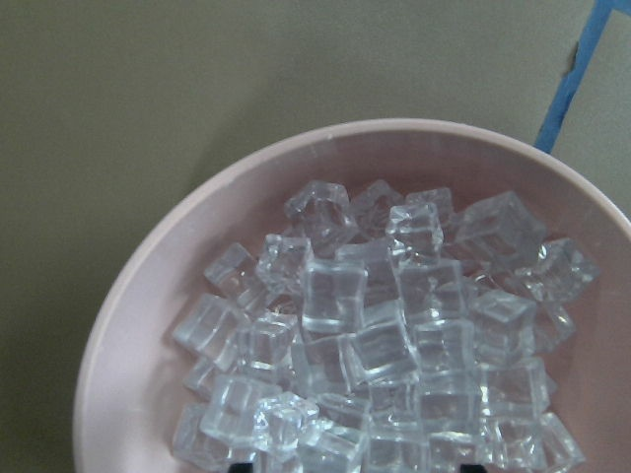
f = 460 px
Of the point at (584, 90) and the point at (185, 389), the more distant from the viewpoint is the point at (584, 90).
Between the point at (176, 183) and the point at (299, 361), the one more in the foreground is the point at (299, 361).
Between the point at (342, 339) and the point at (55, 445), the one closer to the camera is the point at (342, 339).
The camera is separated from the point at (42, 150) by 22.1 centimetres.
The point at (42, 150) and the point at (176, 183) sit about 6.6 centimetres from each other.
